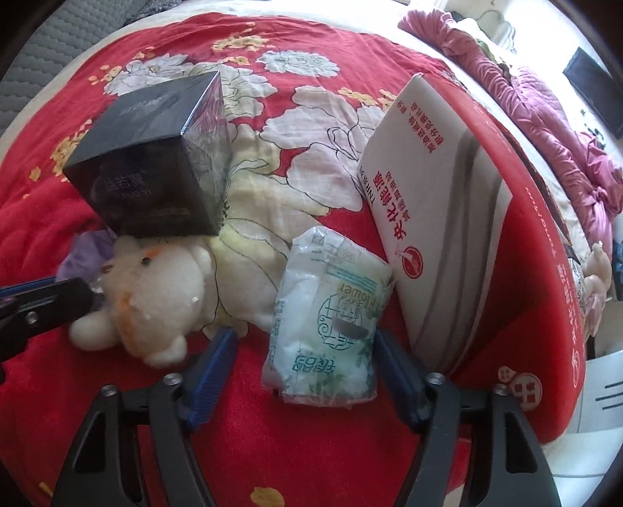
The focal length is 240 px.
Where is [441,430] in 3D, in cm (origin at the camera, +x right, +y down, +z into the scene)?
(3.7, 4.5, 4.7)

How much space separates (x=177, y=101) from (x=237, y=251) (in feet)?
0.28

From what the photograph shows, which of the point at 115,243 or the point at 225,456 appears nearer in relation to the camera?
the point at 225,456

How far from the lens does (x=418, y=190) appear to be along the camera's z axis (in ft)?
0.33

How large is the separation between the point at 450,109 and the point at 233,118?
0.16 metres

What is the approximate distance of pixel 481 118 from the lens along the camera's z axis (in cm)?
8.0

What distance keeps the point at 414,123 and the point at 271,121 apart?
115 mm

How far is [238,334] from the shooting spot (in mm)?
110

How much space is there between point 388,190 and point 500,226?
0.07 meters

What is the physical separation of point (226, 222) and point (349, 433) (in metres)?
0.13

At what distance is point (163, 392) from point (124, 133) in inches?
4.20

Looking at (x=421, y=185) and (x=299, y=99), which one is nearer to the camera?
(x=421, y=185)

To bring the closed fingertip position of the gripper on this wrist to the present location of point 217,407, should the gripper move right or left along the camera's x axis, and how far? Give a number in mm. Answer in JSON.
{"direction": "left", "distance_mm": 43}

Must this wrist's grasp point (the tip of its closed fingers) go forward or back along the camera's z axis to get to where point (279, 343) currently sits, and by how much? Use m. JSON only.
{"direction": "back", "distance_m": 0.036}

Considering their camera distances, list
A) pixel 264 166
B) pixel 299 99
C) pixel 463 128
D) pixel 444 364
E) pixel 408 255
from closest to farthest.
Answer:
pixel 463 128, pixel 444 364, pixel 408 255, pixel 264 166, pixel 299 99

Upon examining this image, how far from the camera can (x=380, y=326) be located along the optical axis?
0.12 m

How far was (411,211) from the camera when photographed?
107mm

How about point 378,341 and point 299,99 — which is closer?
point 378,341

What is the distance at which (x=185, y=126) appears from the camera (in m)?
0.07

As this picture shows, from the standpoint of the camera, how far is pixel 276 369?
89 millimetres

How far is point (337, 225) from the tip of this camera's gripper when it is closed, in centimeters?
6.2

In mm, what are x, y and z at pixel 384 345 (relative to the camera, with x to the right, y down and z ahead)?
(33, 33, 95)

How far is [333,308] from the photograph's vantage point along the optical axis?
0.10 m

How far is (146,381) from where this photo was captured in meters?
0.09

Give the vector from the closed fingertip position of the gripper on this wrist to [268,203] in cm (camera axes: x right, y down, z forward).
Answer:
(-2.3, -7.3, 0.4)

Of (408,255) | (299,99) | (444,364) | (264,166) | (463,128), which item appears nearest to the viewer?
(463,128)

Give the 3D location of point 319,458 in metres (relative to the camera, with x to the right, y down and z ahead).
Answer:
(0.006, 0.089, 0.086)
